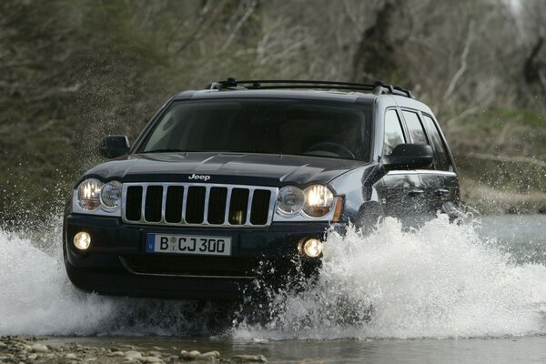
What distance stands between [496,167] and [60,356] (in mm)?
50066

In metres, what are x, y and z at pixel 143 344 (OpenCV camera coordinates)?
(-0.76, 0.95, 16.19)

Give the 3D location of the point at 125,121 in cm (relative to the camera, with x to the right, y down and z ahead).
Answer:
(-259, -106, 4844)

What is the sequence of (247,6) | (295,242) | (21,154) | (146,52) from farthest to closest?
(247,6) → (146,52) → (21,154) → (295,242)

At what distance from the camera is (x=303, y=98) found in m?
20.2

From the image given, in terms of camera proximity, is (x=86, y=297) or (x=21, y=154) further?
(x=21, y=154)

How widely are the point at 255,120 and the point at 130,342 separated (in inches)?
153

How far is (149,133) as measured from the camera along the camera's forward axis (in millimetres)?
20406

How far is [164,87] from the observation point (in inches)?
2131

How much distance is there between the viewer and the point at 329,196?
55.3ft

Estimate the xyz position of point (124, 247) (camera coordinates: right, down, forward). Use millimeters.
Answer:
(-915, 400, 17031)

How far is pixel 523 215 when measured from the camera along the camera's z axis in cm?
4747

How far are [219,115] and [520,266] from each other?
7.06 metres

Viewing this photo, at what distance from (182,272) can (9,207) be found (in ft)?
87.4

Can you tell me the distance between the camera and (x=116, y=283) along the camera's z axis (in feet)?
56.2

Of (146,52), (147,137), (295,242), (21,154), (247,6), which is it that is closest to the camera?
(295,242)

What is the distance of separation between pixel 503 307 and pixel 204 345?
3.45 m

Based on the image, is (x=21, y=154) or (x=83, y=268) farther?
(x=21, y=154)

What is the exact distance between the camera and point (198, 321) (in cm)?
1795

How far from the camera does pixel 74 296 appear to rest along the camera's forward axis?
58.4 feet

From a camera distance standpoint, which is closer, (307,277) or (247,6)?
(307,277)

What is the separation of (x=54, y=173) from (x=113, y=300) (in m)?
27.9

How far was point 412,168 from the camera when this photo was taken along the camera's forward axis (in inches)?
782
